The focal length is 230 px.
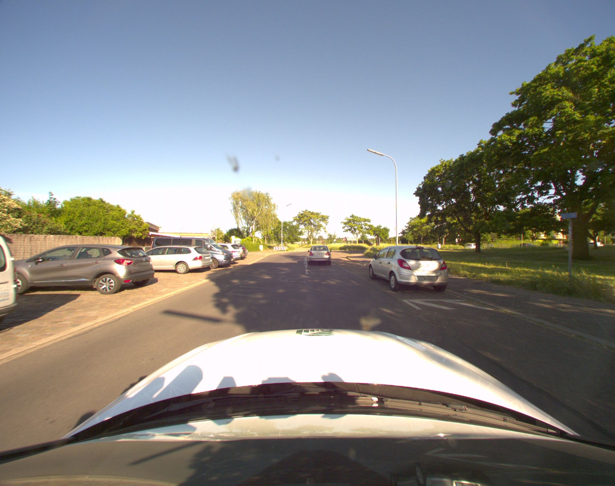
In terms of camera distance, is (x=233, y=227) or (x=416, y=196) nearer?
(x=416, y=196)

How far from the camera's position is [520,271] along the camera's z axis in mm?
10729

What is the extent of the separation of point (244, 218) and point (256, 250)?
1045 cm

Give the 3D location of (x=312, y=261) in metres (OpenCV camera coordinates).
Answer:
(0.06, 1.41, 16.31)

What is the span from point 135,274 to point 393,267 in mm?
8563

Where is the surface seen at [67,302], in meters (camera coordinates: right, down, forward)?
(-6.63, 1.62, 6.23)

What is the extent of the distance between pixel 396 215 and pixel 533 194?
11.0 meters

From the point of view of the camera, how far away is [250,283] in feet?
29.3

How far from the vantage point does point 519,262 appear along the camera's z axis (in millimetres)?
16273

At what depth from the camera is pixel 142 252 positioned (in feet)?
27.3

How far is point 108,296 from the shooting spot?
22.5 ft

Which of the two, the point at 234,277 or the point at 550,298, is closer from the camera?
the point at 550,298

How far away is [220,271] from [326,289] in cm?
805

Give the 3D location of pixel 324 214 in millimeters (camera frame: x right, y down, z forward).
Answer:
(4219, -8657, 75618)

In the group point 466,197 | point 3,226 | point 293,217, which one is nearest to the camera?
point 3,226

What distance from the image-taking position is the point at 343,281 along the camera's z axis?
939cm

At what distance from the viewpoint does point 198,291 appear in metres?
7.78

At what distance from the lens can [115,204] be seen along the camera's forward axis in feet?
50.2

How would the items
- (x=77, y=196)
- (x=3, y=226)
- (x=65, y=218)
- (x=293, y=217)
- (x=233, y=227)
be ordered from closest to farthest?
1. (x=3, y=226)
2. (x=65, y=218)
3. (x=77, y=196)
4. (x=233, y=227)
5. (x=293, y=217)

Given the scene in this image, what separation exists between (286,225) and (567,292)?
153 ft

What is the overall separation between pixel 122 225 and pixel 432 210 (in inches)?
1405

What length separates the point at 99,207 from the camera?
14592mm

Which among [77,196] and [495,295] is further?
[77,196]
